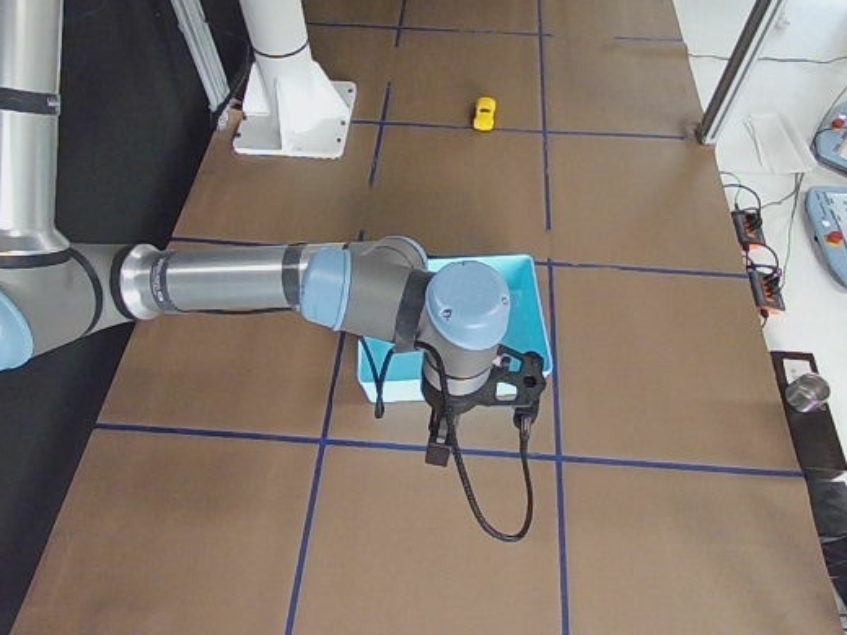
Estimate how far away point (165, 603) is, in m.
0.89
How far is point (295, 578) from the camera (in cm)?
90.4
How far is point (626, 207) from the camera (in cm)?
132.9
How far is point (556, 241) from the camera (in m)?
1.27
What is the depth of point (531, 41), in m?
1.69
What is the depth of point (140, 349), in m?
1.12
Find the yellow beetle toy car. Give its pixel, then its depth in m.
(486, 106), 1.464 m
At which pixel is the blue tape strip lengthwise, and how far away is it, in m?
(541, 31), 1.708 m
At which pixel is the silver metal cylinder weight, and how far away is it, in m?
(807, 393), 1.086 m
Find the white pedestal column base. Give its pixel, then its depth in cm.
(290, 103), 137.1 cm
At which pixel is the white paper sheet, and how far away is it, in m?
(779, 150), 1.563 m
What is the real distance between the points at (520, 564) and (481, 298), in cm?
57.9
